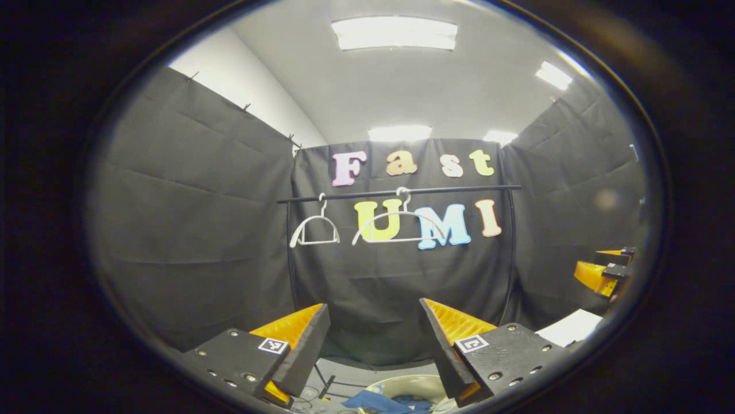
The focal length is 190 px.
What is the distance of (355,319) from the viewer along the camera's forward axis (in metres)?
1.008

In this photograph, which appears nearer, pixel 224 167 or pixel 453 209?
pixel 224 167

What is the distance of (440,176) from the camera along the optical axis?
1.195 metres

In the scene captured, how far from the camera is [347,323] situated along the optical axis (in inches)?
39.75

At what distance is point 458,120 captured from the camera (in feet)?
8.086

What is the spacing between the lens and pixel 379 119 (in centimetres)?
280.0

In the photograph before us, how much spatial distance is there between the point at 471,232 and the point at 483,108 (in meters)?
2.422

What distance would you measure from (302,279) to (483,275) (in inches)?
49.05

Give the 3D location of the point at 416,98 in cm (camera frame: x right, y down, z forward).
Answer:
(70.6, -184.1, 217.8)

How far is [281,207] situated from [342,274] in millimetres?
738

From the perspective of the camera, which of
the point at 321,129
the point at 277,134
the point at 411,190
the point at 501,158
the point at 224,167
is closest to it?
the point at 411,190

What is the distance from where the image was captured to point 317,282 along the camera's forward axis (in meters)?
1.147

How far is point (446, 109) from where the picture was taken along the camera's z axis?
2275 millimetres

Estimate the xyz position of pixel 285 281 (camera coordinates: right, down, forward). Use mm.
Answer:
(-605, 603, 1161)

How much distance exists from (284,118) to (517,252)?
2.771 metres

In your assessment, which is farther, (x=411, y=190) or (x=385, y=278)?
(x=385, y=278)

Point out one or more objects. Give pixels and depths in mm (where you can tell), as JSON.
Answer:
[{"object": "smaller hanger", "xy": [314, 230]}, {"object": "wider hanger", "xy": [399, 227]}, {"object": "blue clothes", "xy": [378, 402]}, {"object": "laundry hamper", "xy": [402, 384]}, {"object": "black rail", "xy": [429, 191], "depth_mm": 628}, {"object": "white sheet", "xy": [569, 327]}]

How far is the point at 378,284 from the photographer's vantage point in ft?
3.496
